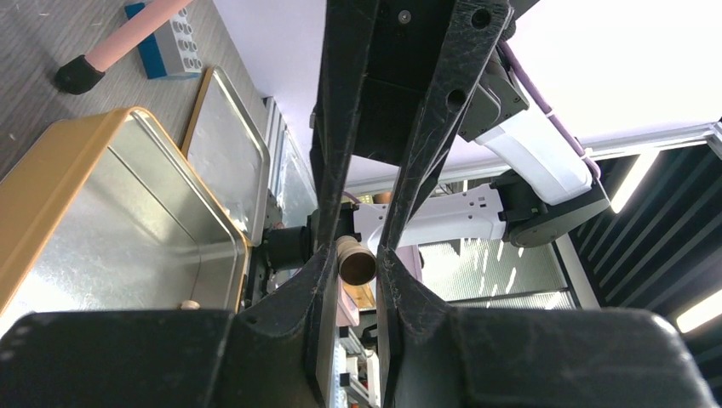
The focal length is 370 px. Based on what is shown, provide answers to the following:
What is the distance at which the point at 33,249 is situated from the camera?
6.49 inches

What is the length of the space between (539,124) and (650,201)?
347.6 centimetres

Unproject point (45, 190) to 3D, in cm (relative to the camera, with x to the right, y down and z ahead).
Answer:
(-16.4, -0.7, 19.0)

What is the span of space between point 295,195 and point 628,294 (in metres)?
3.670

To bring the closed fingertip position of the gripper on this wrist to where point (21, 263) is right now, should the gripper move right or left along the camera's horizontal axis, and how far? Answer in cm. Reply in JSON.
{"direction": "left", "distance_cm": 14.6}

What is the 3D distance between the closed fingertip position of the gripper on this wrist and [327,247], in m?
0.018

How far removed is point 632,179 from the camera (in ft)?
9.892

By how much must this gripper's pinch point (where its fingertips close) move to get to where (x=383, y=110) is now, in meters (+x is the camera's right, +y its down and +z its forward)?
(0.014, -0.062, 0.022)

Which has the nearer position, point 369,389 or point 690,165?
point 369,389

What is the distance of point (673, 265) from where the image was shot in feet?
9.392

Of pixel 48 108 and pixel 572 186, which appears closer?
pixel 48 108

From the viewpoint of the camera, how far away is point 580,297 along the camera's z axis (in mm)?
3611

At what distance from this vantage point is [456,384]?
0.032 meters

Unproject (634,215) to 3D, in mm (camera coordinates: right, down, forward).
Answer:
(2374, 93, 3161)

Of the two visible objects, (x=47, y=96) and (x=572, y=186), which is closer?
(x=47, y=96)

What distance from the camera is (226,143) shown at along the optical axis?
0.482 metres

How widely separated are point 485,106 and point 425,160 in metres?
0.144

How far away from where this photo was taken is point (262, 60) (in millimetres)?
624

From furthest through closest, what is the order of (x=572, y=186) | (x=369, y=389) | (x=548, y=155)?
(x=369, y=389) → (x=572, y=186) → (x=548, y=155)

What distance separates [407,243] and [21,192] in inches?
15.55

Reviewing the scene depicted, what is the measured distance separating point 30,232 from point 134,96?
19.5cm

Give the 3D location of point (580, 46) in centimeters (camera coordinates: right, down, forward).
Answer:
(38.5, -27.9, 64.1)

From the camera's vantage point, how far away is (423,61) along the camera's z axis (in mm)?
160

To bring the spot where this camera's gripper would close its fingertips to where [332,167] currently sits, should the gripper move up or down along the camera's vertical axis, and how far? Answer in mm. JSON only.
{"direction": "up", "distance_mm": 34}

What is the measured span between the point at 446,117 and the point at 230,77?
46.6 centimetres

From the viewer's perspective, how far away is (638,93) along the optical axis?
743 mm

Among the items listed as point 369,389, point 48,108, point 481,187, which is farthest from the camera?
point 369,389
